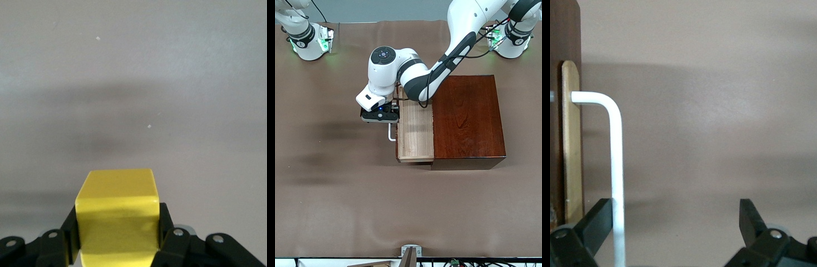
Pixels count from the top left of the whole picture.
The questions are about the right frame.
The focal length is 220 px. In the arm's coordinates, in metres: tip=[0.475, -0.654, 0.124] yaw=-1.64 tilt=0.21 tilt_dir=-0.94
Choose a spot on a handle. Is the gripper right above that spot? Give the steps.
Handle: pixel (615, 161)
Going straight down, the gripper lands at: (667, 185)
Offset right in the picture ≈ -0.041 m
Offset up in the picture ≈ 0.045 m
Picture right, in the arm's axes = (cos(yaw), sin(yaw)) = (cos(-1.64), sin(-1.64)) = (-0.069, -0.998)
Picture up, in the arm's axes = (-sin(yaw), cos(yaw)) = (0.998, -0.069)
Move = offset right · picture right + offset up · picture up = -0.041 · (-0.069, -0.998) + 0.045 · (0.998, -0.069) = (0.048, 0.038) m
Target = tip + move = (0.475, -0.654) + (0.048, 0.038) = (0.523, -0.616) m
Distance to move = √(0.048² + 0.038²) = 0.061 m
Lined up (within 0.02 m)? 0.061 ≥ 0.02, so no
